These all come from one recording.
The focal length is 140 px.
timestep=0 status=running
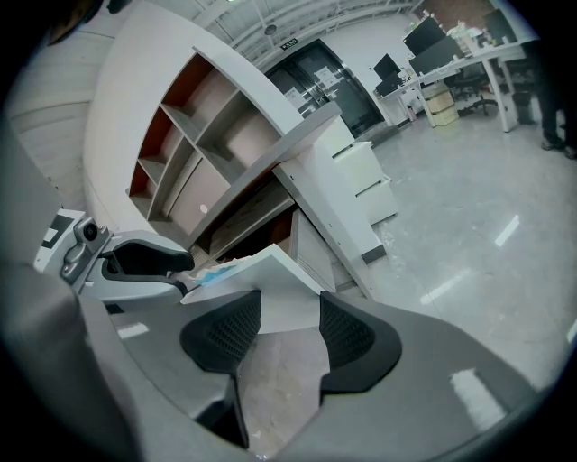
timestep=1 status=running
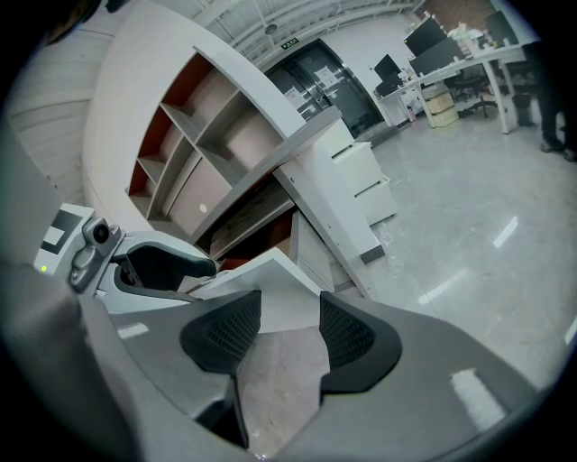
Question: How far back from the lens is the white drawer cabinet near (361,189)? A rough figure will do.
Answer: ~31 inches

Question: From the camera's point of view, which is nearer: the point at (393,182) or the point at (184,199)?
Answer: The point at (184,199)

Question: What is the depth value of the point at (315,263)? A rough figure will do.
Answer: ~6 inches

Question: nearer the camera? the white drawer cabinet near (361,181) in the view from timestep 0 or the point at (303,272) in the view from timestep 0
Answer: The point at (303,272) in the view from timestep 0

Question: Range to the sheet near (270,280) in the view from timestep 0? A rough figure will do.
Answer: ~4 inches

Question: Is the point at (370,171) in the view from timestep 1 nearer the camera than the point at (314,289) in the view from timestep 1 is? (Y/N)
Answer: N

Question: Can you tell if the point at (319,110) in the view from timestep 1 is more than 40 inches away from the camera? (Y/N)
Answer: Y

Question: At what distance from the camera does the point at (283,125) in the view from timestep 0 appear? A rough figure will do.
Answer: ~14 inches

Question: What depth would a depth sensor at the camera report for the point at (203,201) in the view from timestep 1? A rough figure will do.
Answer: ~25 inches

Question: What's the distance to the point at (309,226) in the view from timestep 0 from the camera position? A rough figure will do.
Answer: ~7 inches

